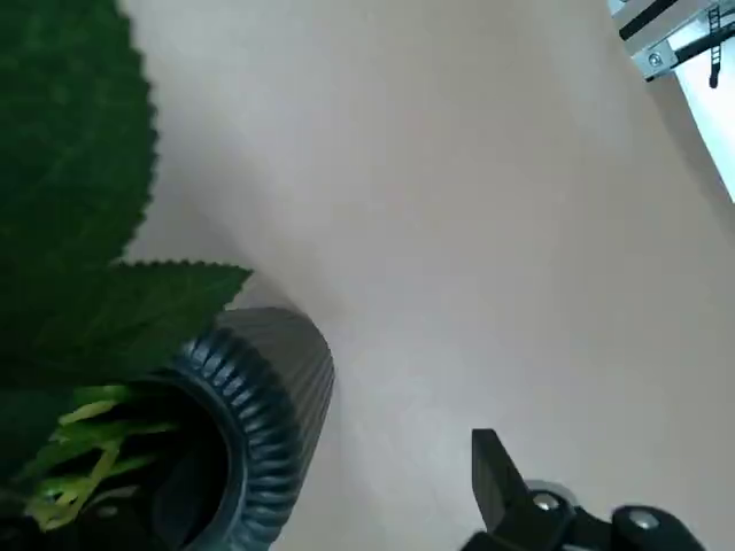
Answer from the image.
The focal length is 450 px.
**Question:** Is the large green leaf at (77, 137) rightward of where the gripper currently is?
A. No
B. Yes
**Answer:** A

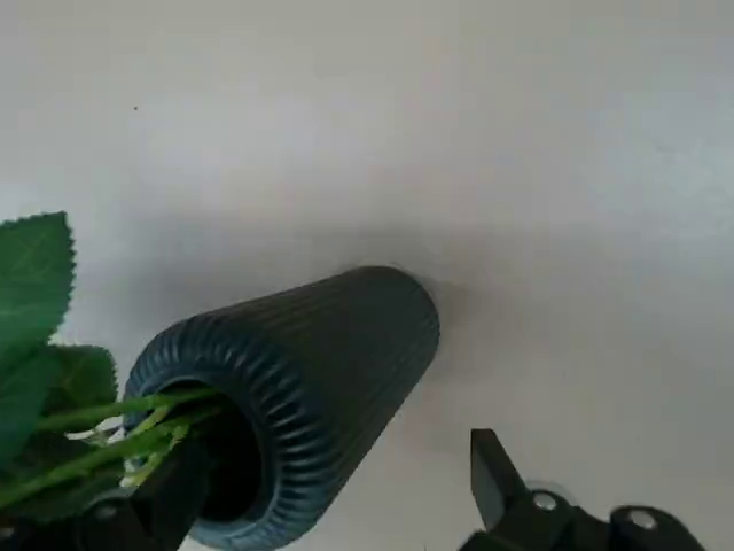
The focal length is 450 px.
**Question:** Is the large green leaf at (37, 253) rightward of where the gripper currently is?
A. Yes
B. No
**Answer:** B

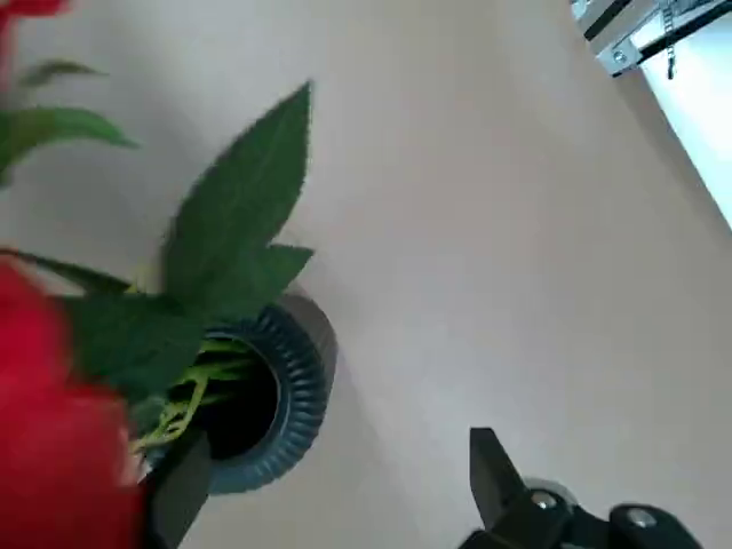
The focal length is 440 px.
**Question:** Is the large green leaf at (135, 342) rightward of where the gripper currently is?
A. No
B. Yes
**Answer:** A

